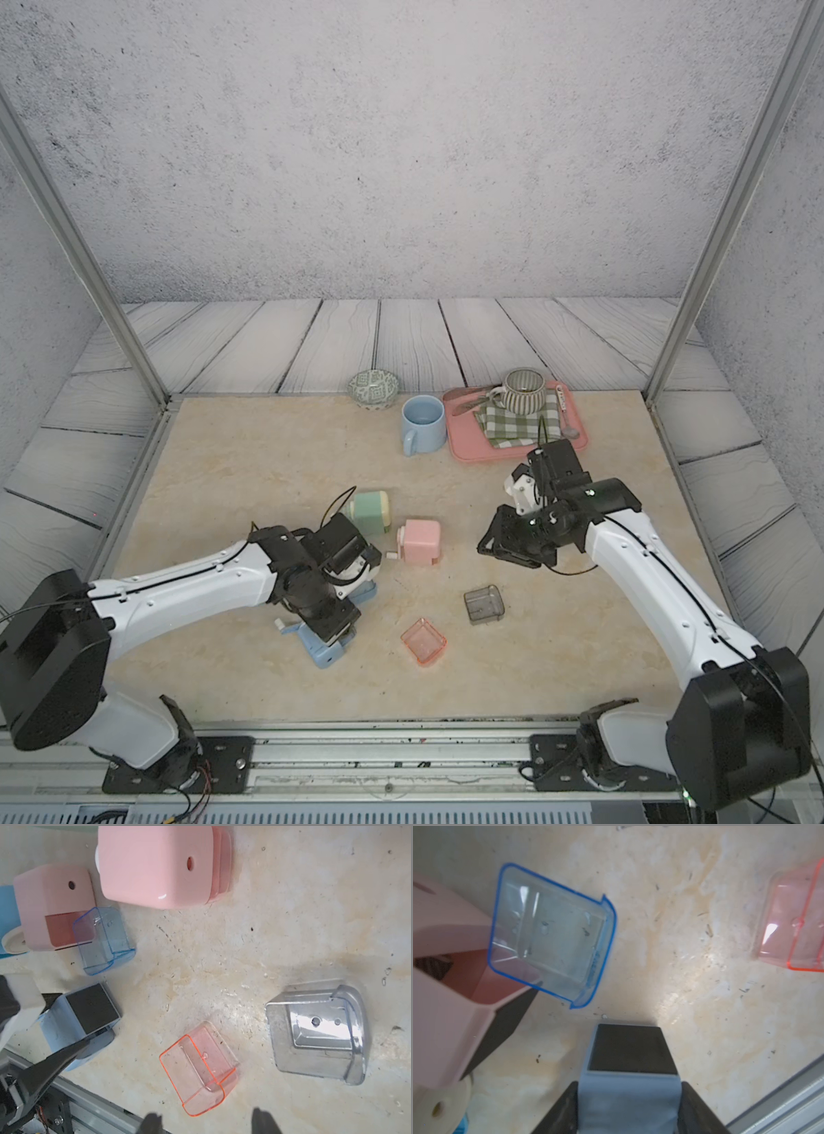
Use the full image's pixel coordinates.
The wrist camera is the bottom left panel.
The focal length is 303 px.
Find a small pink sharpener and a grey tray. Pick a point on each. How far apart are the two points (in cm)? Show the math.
Small pink sharpener: at (49, 907), depth ≈ 29.1 cm
Grey tray: at (320, 1028), depth ≈ 22.5 cm
Offset across the image ≈ 25.3 cm
Depth offset = 29.1 - 22.5 = 6.6 cm
Total distance = sqrt(offset across the image^2 + depth offset^2) = sqrt(25.3^2 + 6.6^2) = 26.1 cm
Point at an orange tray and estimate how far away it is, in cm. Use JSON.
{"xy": [199, 1066], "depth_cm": 30.1}
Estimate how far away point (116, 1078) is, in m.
0.382
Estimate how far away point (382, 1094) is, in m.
0.213
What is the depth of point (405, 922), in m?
0.184
